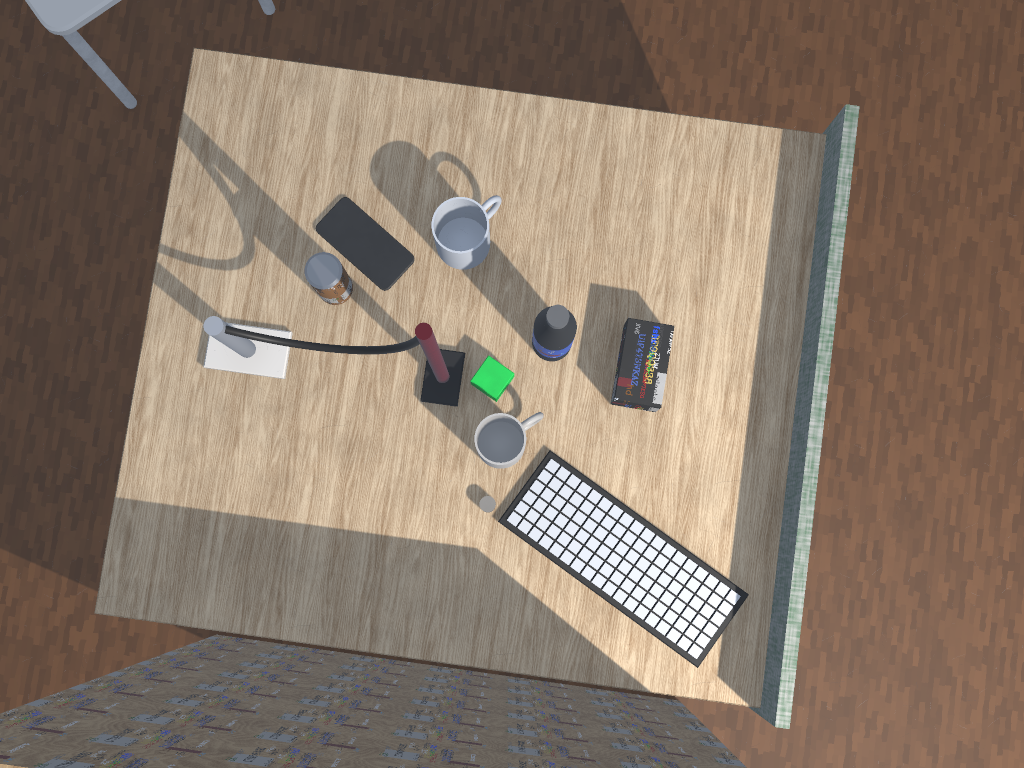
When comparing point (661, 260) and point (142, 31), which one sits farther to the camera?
point (142, 31)

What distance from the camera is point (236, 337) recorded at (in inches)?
68.53

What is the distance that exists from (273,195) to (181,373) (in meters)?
0.302

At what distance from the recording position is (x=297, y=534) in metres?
1.858

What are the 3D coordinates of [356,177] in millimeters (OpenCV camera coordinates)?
(-236, -314, 1919)

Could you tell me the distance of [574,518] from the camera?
1.845 m

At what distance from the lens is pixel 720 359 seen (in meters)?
1.890

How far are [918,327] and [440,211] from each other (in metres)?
1.423

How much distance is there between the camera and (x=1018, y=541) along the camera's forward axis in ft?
9.055

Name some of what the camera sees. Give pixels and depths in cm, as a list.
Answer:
- phone (365, 243): 189.9 cm
- mug (463, 231): 190.6 cm

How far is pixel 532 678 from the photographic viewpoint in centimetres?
272.3

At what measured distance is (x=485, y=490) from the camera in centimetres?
186.6

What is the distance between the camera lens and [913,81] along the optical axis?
9.441 feet

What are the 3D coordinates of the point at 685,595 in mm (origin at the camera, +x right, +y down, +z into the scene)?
(252, 307, 1833)

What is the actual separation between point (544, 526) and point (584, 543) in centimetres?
6.3

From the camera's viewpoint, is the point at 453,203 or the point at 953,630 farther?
the point at 953,630

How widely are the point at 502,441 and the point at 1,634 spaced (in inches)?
57.46
